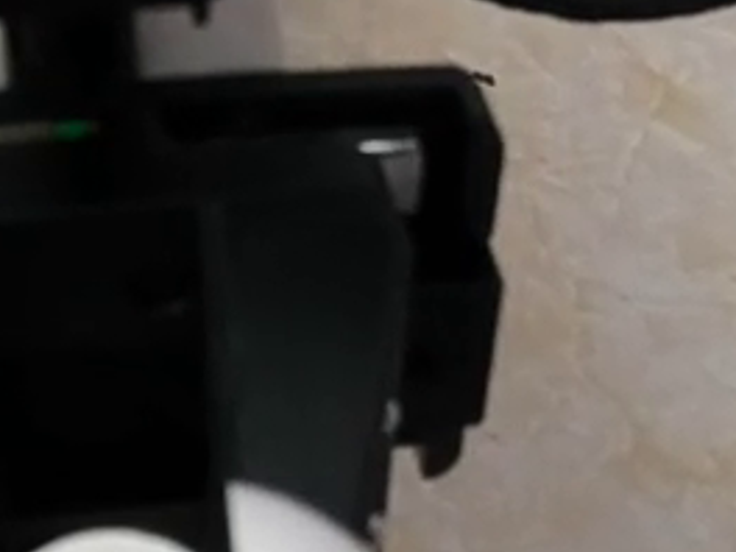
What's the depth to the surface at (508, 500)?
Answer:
roughly 45.8 centimetres
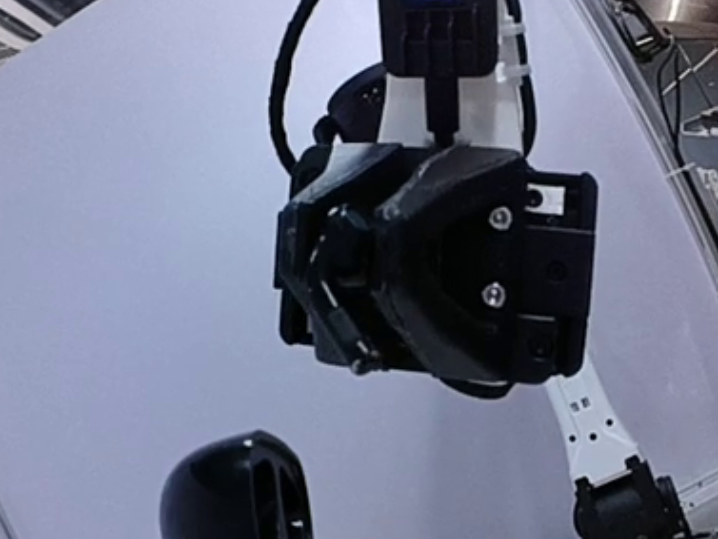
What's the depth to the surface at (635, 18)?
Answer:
roughly 59.5 centimetres
